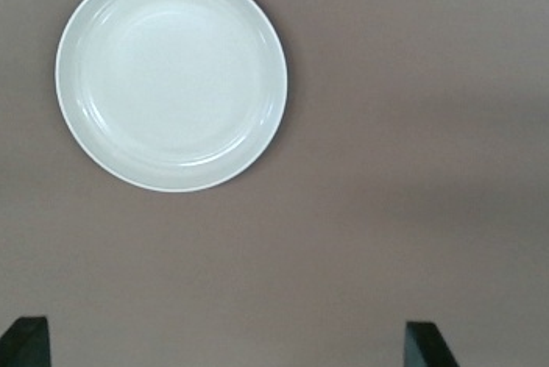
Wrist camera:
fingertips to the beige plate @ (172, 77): 395 mm
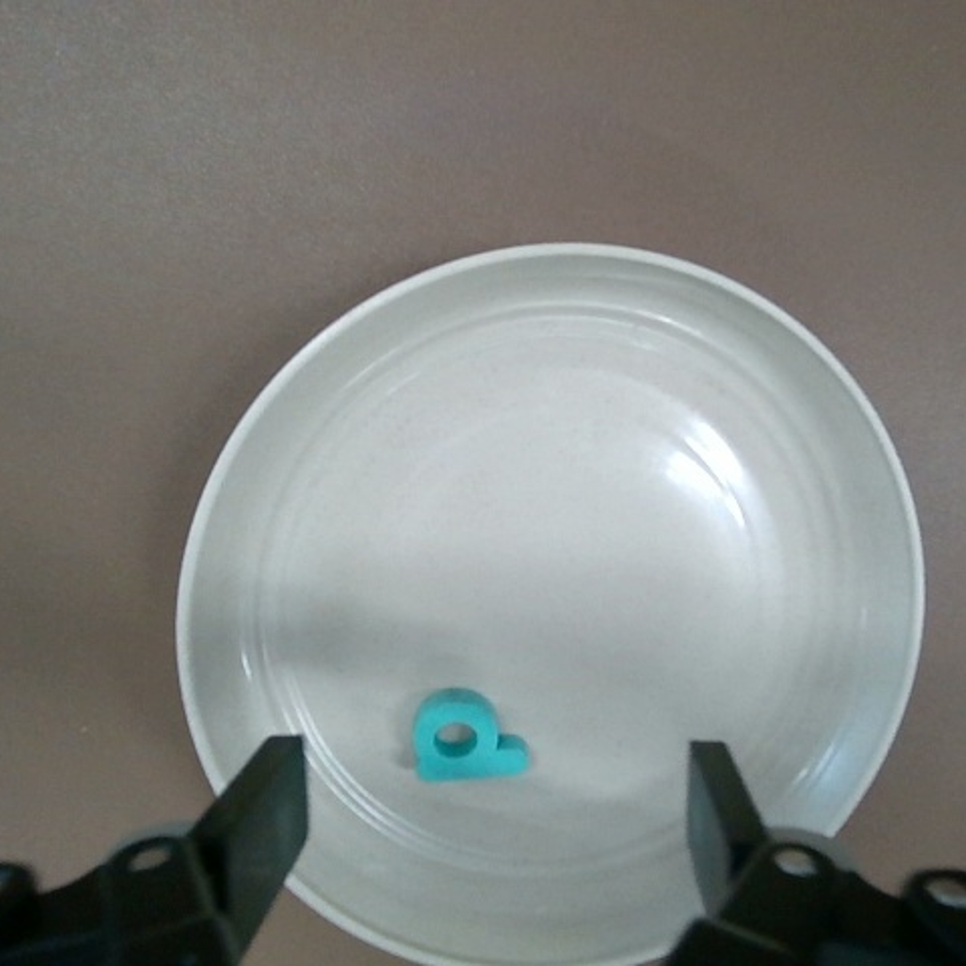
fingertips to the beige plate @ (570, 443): 92 mm
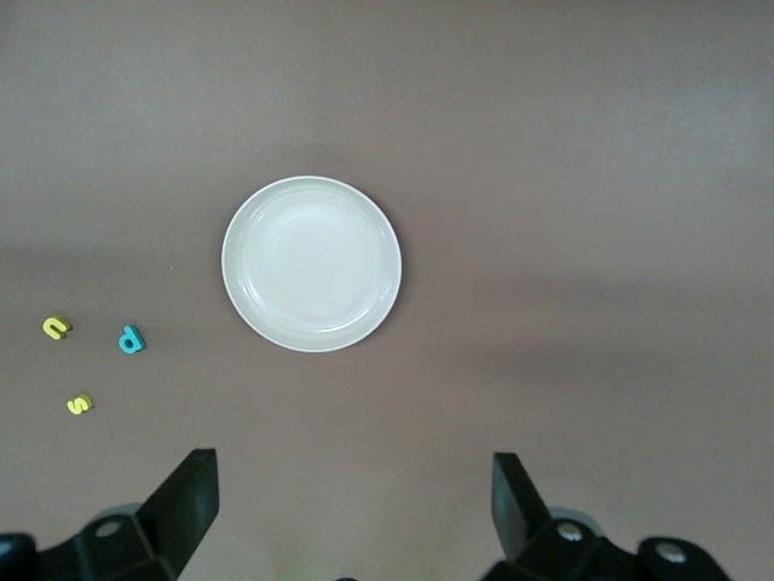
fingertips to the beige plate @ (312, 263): 395 mm
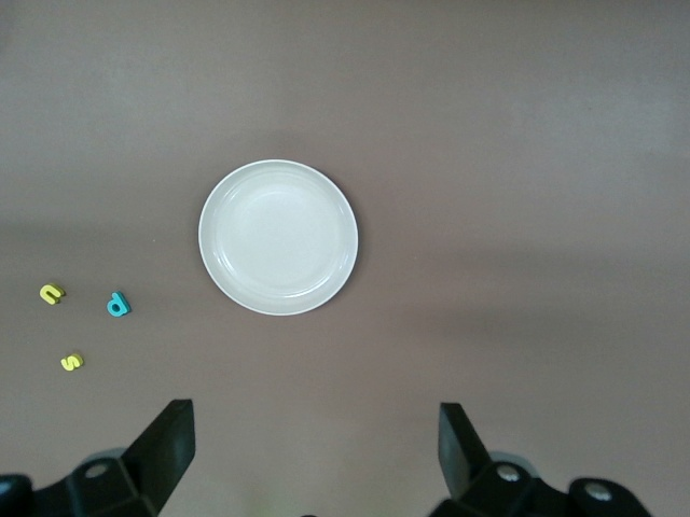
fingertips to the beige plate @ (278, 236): 398 mm
